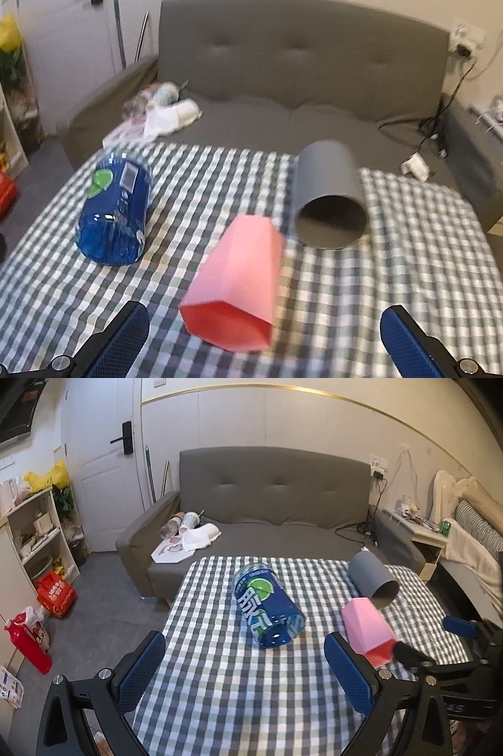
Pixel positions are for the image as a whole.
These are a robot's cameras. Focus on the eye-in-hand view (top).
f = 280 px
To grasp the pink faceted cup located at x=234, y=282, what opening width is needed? roughly 5.7 cm
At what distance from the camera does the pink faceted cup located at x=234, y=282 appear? 16.9 cm or so.
